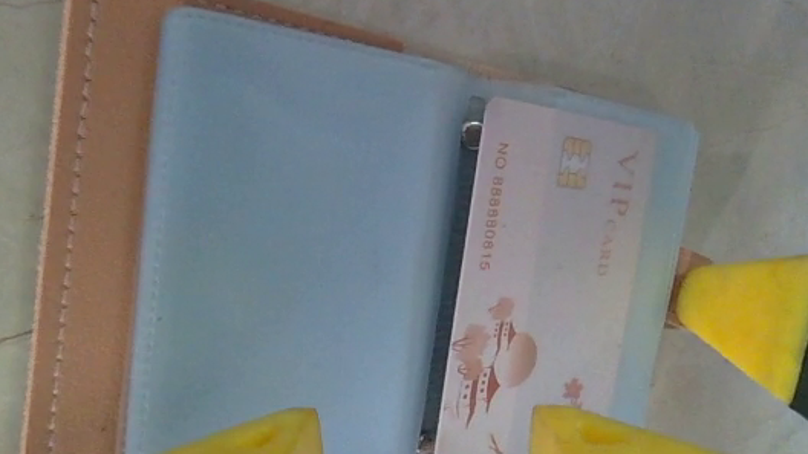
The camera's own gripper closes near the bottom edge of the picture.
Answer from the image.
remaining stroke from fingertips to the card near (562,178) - 5.6 centimetres
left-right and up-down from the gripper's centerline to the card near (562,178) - right 3.1 centimetres; up 2.0 centimetres
